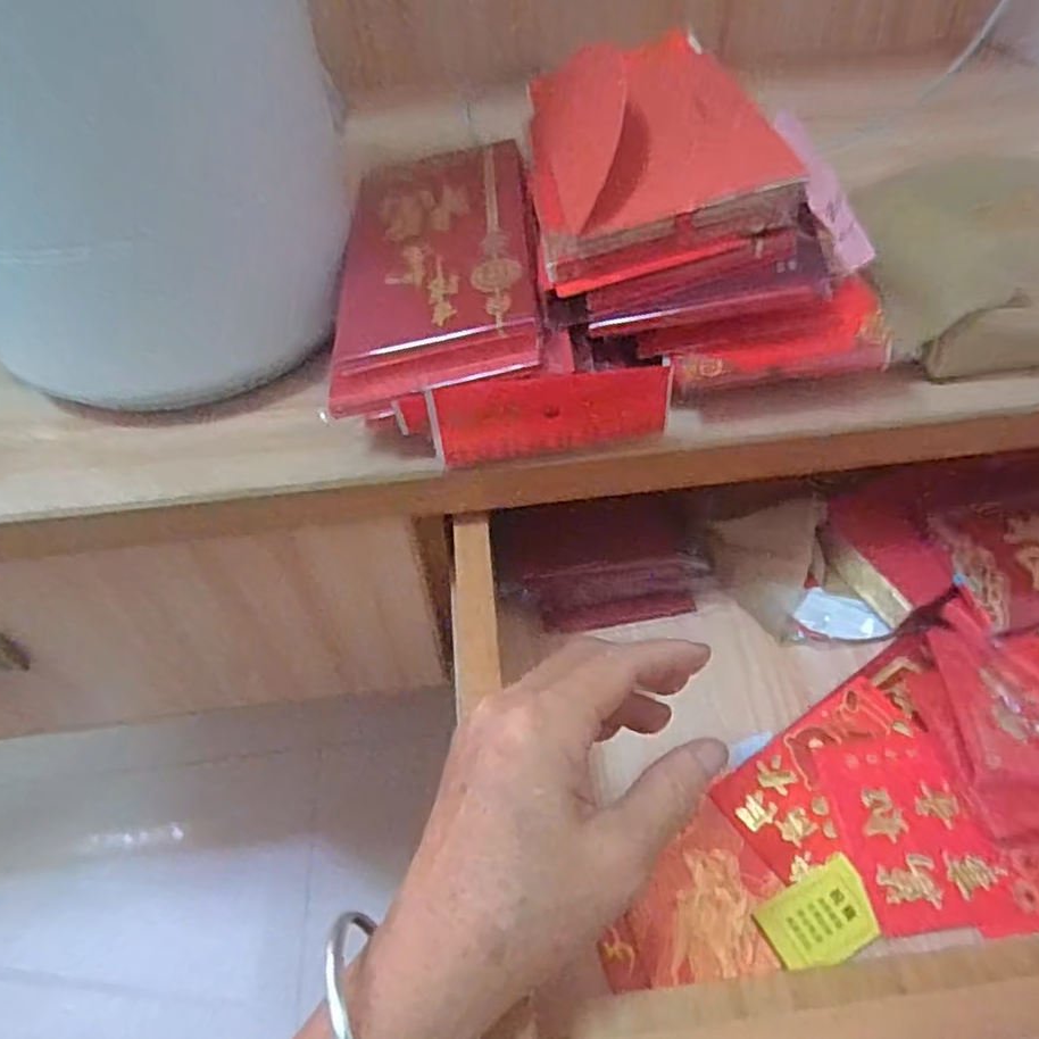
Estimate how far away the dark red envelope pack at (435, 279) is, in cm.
36.8
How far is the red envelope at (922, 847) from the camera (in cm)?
37.4
